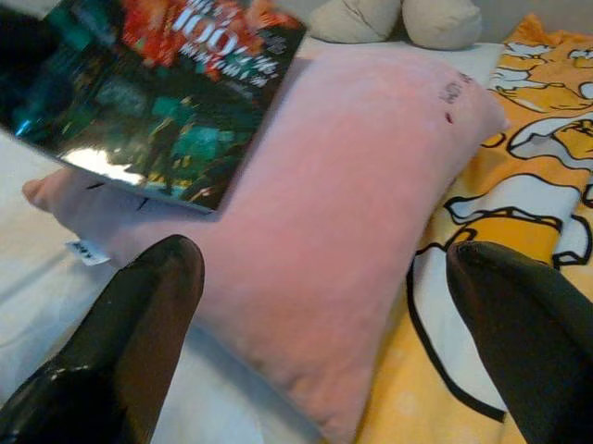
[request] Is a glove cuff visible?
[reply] Nope
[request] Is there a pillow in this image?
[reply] Yep
